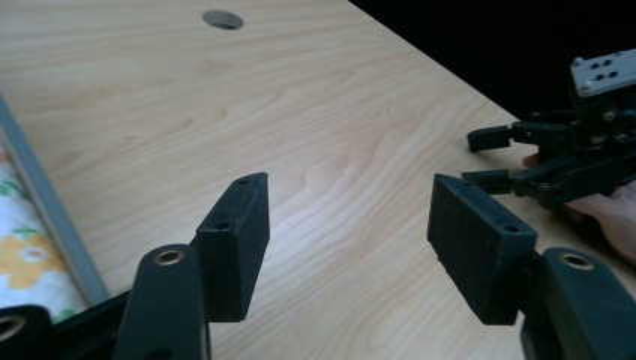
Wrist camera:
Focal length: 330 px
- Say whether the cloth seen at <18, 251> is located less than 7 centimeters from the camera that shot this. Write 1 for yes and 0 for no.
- 0
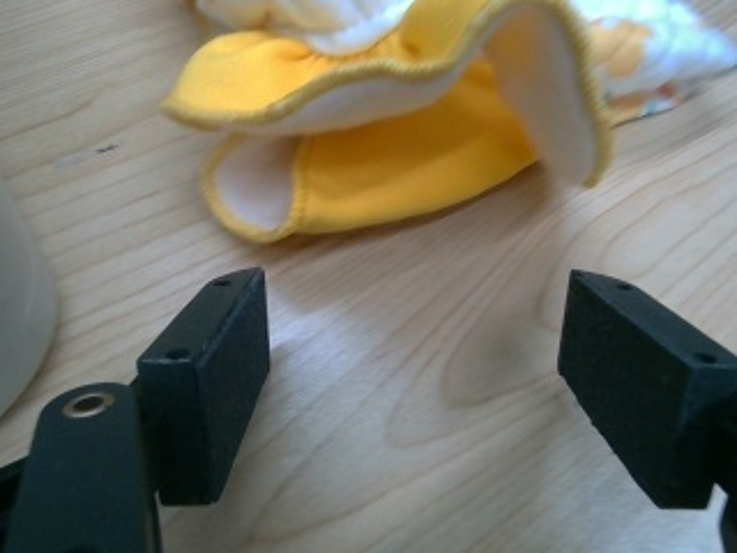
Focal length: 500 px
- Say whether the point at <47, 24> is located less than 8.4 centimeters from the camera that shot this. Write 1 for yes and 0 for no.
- 0
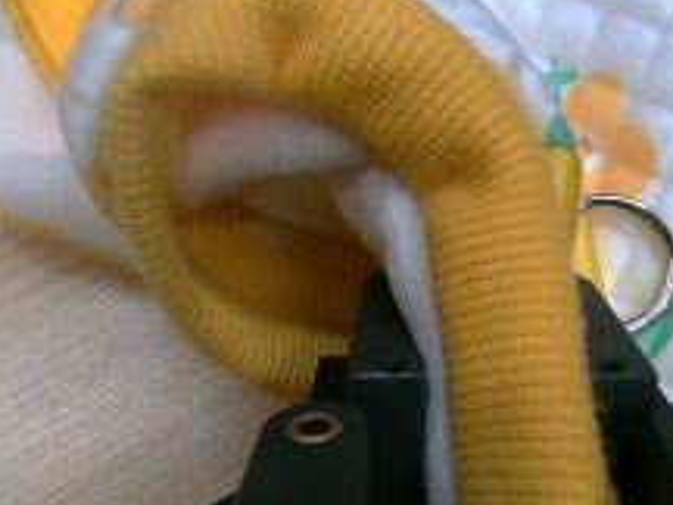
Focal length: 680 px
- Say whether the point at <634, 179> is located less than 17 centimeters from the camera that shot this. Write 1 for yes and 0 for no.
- 1
